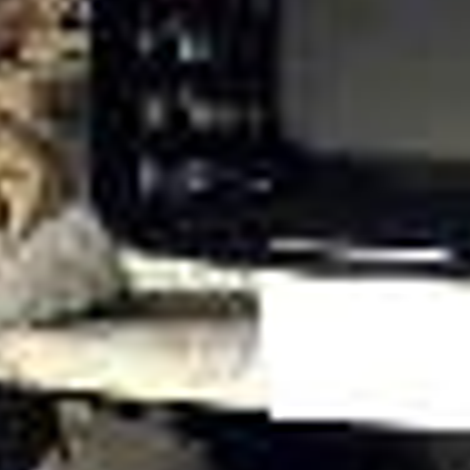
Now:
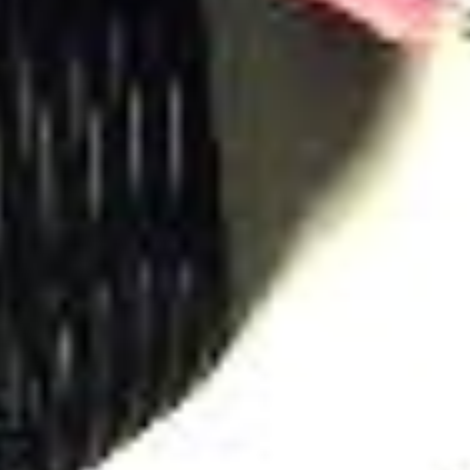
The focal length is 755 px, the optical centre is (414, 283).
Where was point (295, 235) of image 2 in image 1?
out of view
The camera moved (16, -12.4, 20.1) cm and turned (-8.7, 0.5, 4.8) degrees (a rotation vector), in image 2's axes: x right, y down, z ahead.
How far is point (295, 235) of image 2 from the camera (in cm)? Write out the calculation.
In image 1: out of view, so can't triangulate
Estimated depth ≈ 13.0 cm
